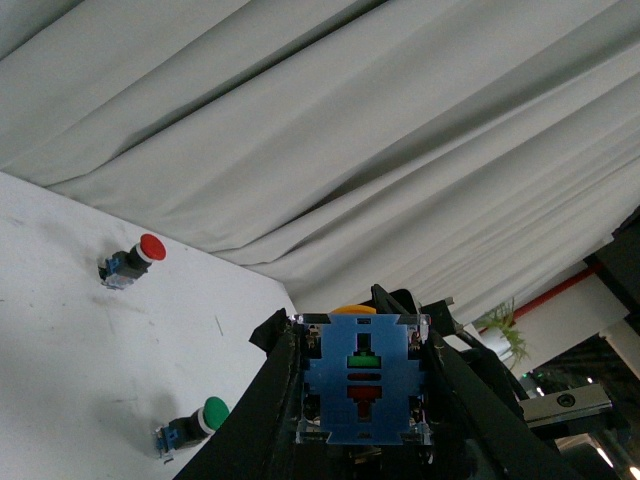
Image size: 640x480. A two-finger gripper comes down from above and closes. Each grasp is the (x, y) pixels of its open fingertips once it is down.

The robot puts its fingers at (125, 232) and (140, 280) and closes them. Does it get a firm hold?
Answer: Yes

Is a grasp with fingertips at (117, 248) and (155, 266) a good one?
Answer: Yes

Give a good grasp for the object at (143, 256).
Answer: [[120, 239], [152, 276]]

